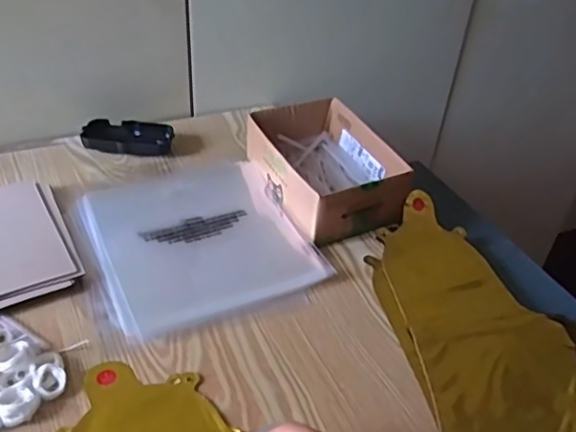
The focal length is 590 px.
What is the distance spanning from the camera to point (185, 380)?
50.3 centimetres

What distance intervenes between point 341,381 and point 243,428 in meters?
0.096

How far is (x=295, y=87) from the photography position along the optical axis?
91.9 centimetres

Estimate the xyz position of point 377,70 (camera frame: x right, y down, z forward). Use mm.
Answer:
(145, -235, 950)

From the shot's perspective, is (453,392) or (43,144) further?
(43,144)

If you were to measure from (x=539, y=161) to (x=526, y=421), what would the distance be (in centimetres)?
123.2

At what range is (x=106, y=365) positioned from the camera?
510 millimetres

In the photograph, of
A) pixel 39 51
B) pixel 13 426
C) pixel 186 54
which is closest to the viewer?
pixel 13 426

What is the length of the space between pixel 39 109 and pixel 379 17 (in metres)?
0.510

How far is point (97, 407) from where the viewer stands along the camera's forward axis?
1.575 ft

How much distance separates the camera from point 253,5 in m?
0.815

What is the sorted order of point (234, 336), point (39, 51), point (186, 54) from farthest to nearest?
point (186, 54), point (39, 51), point (234, 336)

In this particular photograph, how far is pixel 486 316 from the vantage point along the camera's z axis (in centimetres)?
57.9

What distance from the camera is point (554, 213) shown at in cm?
163.2

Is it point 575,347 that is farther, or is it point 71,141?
point 71,141

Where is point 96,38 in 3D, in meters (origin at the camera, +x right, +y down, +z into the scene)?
(-0.242, -0.223, 0.751)

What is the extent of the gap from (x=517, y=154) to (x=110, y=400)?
1364 millimetres

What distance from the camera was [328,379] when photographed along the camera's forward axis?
20.26 inches

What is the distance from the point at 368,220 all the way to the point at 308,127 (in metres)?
0.177

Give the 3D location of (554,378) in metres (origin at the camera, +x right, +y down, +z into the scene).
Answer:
(0.240, 0.147, 0.528)

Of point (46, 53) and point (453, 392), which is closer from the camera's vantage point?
point (453, 392)

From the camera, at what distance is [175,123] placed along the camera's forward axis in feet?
2.750

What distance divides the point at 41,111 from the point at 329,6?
429 mm
